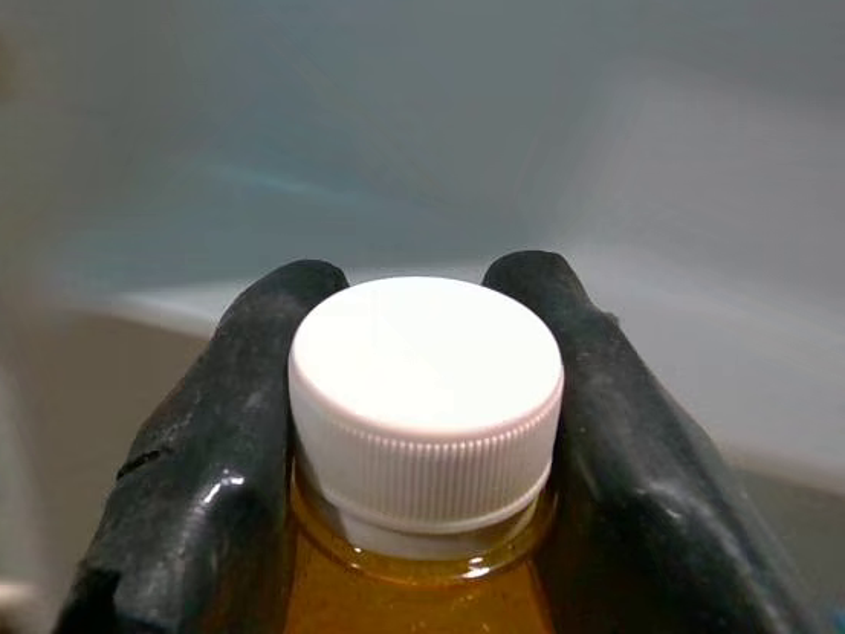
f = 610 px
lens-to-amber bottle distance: 6.0cm
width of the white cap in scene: 2.6cm
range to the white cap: 5.8cm
